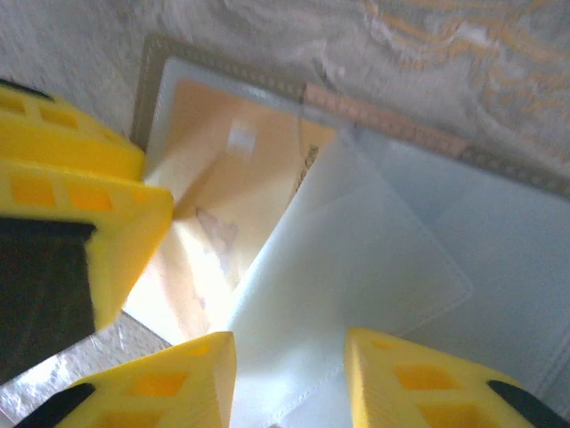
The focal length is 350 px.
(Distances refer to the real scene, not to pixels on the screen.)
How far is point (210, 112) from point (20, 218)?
6.1 centimetres

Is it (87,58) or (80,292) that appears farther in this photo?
(87,58)

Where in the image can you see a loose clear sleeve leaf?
(356, 259)

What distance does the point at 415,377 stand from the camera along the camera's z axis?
7.2 cm

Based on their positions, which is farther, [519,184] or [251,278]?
[251,278]

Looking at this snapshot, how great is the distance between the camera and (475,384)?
6.2 cm

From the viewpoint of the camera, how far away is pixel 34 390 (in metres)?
0.187

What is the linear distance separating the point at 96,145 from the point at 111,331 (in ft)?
0.289

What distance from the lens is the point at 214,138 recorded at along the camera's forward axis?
0.361ft

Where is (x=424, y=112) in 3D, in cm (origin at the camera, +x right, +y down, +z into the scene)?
(3.5, -2.6, 8.7)

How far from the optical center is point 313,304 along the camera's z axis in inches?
4.06

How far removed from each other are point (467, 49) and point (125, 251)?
0.097m

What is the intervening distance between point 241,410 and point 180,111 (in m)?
0.103

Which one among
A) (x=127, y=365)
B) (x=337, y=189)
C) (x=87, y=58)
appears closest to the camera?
(x=127, y=365)

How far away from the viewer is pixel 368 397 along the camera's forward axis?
0.070 meters

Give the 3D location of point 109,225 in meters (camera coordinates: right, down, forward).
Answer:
(-0.041, 0.002, 0.080)

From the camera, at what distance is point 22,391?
19.2 cm

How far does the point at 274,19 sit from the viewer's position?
0.321ft
